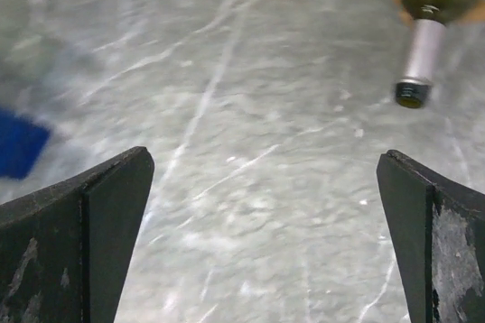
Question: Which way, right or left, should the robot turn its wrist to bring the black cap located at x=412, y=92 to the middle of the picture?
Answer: Right.

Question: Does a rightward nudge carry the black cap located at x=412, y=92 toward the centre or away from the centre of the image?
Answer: Away from the centre.

